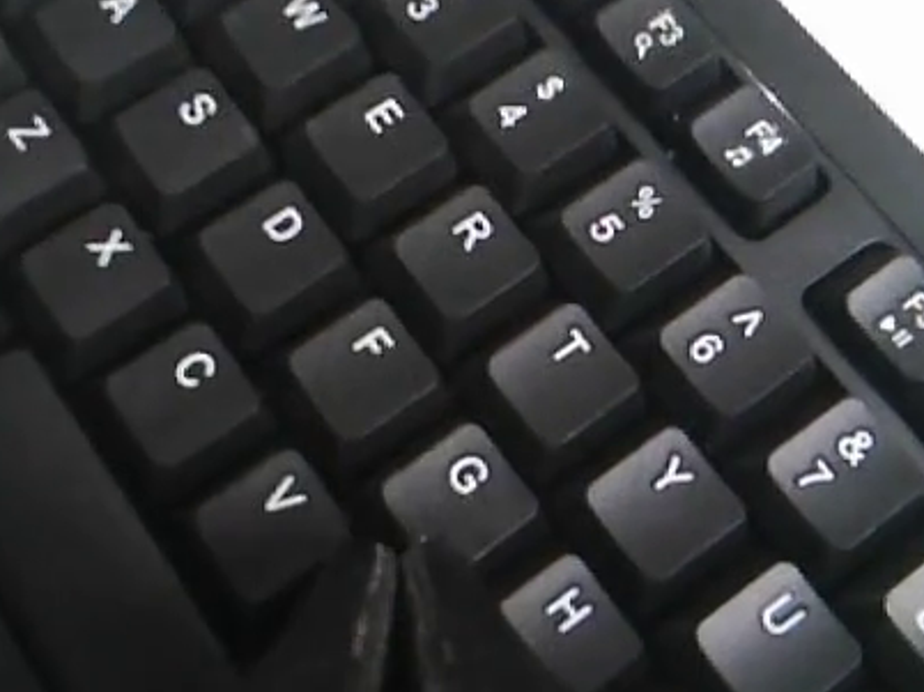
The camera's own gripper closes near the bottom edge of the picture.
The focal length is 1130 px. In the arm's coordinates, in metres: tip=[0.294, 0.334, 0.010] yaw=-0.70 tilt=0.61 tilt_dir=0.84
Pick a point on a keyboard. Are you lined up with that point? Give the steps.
Keyboard: pixel (145, 231)
Where the gripper would land if lowered vertically: (395, 686)
Offset right in the image ~ -0.031 m
Offset up in the image ~ 0.054 m
Image right, in the arm's axes = (cos(yaw), sin(yaw)) = (cos(-0.70), sin(-0.70)) = (0.765, -0.644)
Image up, in the arm's axes = (-sin(yaw), cos(yaw)) = (0.644, 0.765)
Move = offset right * image right + offset up * image up = -0.031 * (0.765, -0.644) + 0.054 * (0.644, 0.765) = (0.011, 0.061) m
New position = tip + move = (0.294, 0.334) + (0.011, 0.061) = (0.305, 0.395) m
Distance to move = sqrt(0.011**2 + 0.061**2) = 0.062 m
Lined up (within 0.02 m)? 0.062 >= 0.02, so no
